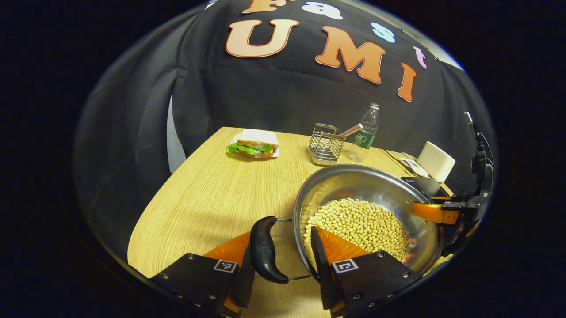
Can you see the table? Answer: yes
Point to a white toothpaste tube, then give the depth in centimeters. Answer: not found
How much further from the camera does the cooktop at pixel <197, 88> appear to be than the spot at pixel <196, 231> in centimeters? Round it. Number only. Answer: cooktop not visible
